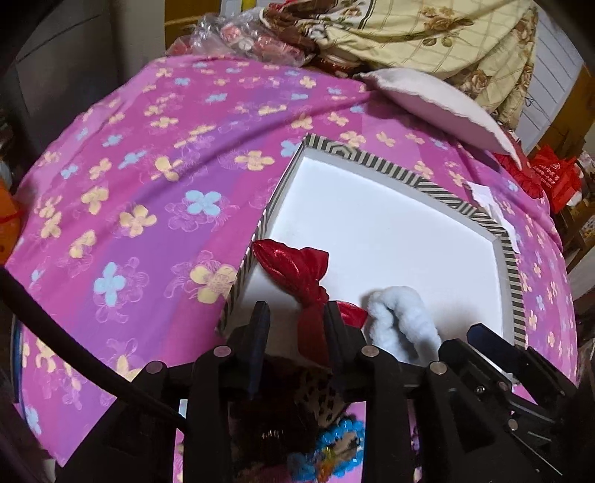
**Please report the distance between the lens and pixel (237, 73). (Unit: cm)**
about 40.4 cm

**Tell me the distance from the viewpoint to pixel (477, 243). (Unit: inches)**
about 10.2 in

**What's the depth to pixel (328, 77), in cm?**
about 45.5 cm

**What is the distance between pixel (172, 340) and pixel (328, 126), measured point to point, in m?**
about 0.352 m

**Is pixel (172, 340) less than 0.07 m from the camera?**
no

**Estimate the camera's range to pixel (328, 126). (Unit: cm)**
about 32.5 cm

